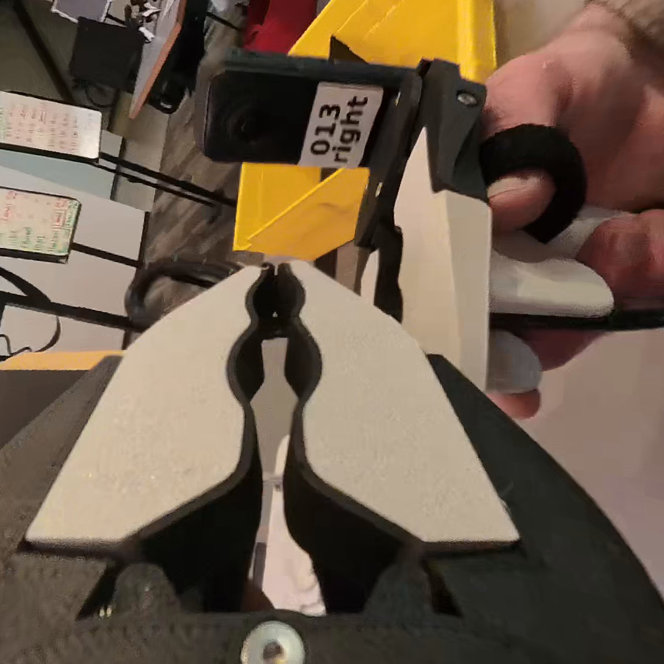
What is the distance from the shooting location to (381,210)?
7.69 inches

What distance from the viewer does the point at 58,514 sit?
6.3 centimetres

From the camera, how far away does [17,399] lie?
447 mm

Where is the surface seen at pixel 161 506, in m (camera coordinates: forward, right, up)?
(0.066, -0.024, -0.023)

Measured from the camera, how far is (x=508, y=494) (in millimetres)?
73

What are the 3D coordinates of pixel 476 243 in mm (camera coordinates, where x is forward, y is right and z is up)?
(130, 35, 23)

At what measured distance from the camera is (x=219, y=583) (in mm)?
341

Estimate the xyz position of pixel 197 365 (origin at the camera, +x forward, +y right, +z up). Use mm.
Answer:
(90, -26, -6)

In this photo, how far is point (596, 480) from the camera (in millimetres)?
311

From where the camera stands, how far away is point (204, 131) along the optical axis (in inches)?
7.85

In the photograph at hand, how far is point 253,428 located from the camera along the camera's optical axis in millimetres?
78

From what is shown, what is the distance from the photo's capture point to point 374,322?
0.342 feet
